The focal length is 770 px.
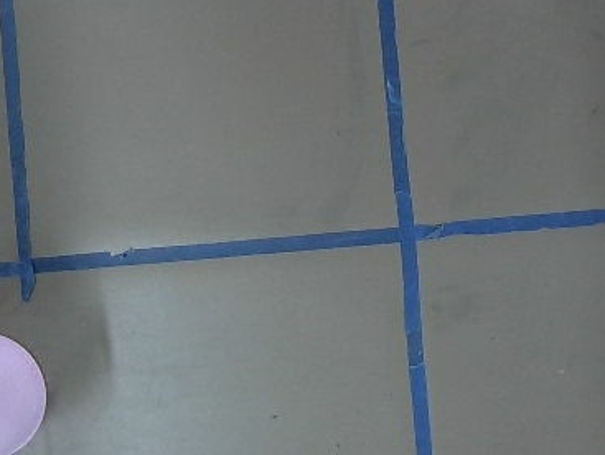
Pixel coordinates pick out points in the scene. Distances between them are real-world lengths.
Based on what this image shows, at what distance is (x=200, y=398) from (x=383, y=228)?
161mm

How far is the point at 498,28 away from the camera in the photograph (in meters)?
0.481

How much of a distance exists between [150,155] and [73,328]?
123mm

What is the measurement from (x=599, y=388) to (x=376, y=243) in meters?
0.169

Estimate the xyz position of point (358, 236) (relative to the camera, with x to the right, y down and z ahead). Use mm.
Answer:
(36, 6, 490)

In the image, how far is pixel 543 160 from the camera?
483 millimetres

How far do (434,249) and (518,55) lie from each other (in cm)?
13.4

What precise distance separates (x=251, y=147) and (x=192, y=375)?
0.497 ft

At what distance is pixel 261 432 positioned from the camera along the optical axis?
497 millimetres

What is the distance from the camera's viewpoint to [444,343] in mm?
490

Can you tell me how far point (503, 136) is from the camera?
0.483 meters

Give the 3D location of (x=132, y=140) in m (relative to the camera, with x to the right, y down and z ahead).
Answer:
(-0.109, -0.056, 0.494)

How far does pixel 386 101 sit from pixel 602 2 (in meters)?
0.150

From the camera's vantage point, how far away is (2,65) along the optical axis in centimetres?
49.6

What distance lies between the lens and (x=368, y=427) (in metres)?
0.494

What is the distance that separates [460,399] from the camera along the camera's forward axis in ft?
1.610

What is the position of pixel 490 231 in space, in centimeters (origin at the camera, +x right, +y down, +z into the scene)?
(12.0, 0.3, 48.6)

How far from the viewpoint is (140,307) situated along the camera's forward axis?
19.60 inches
